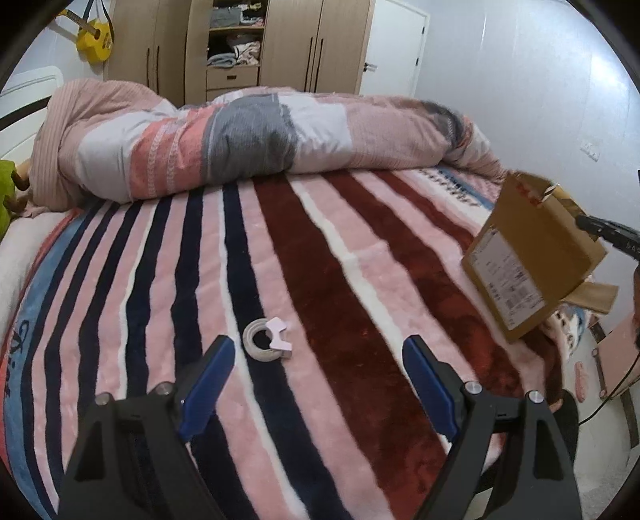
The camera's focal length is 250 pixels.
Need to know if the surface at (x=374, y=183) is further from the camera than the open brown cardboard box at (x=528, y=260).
yes
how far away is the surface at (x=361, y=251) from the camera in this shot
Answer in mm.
333mm
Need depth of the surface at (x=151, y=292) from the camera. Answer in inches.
9.9in
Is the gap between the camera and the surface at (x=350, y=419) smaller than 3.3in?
no
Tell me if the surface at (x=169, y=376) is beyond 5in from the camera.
yes
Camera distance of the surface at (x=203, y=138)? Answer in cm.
38.6cm
